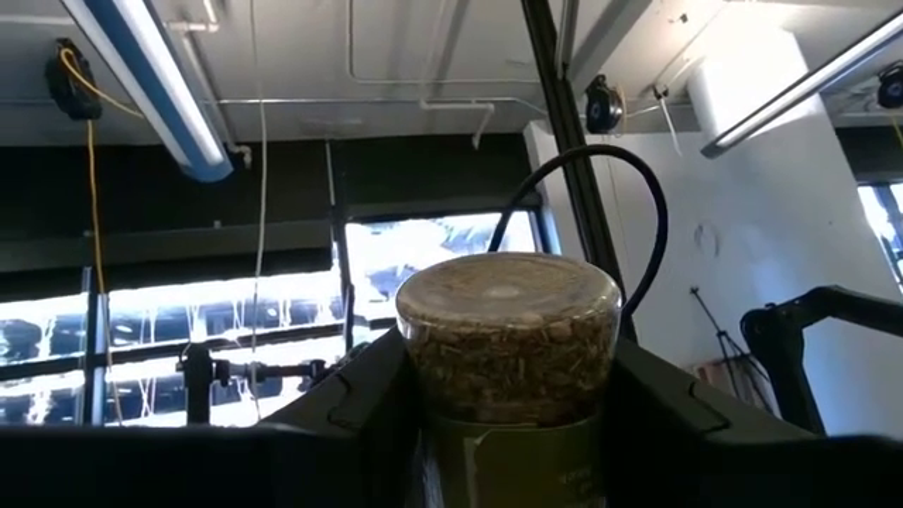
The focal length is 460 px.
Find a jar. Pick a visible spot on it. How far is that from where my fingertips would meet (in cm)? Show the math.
Where the fingertips would meet: at (498, 338), depth ≈ 11.0 cm
Jar: at (510, 315), depth ≈ 7.5 cm
Forward = object depth - fingertip depth = 7.5 - 11.0 = -3.5 cm
Right of the fingertips ≈ -0.1 cm
Down from the fingertips ≈ -1.0 cm
Distance = √(forward² + right² + down²) = √((-3.5)² + (-0.1)² + (-1.0)²) = 3.6 cm
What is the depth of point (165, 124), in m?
1.88
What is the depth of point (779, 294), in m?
3.09
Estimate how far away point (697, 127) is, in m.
3.48
